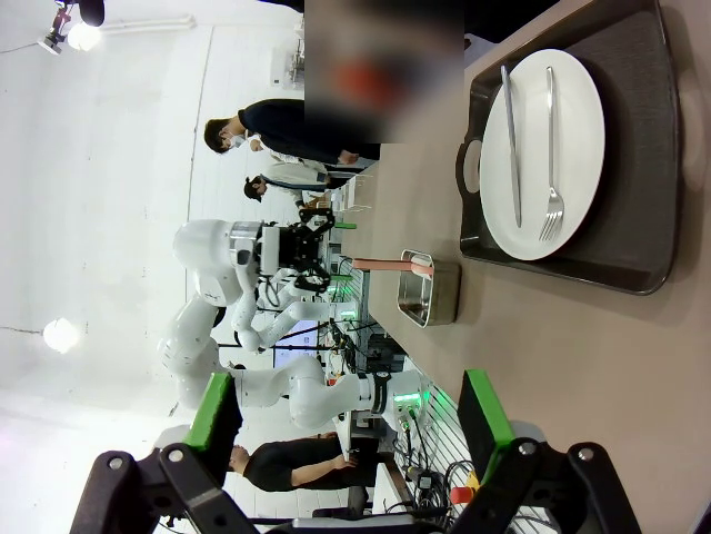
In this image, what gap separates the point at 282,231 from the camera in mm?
680

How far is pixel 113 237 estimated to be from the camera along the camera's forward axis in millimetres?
3937

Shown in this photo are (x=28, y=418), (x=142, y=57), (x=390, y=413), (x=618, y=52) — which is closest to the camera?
(x=618, y=52)

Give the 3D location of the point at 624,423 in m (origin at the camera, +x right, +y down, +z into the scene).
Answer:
(0.249, 0.137, 0.298)

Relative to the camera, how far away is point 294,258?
70.3 cm

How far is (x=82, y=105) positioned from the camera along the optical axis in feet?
11.85

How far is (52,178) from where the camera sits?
362.6 cm

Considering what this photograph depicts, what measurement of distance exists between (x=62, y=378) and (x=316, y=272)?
15.795 ft

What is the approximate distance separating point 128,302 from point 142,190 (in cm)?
126.2

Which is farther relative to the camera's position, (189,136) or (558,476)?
(189,136)

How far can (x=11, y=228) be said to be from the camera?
350.1cm

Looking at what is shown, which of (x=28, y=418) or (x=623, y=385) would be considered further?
(x=28, y=418)

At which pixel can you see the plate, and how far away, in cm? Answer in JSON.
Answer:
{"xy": [546, 138], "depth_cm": 42.6}

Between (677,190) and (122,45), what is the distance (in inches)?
206.29

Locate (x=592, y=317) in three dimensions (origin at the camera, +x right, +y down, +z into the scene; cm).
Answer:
(24.2, 4.3, 36.3)

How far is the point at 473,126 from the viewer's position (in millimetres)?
593

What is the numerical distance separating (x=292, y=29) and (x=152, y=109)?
6.122 feet

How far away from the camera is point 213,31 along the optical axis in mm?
3887
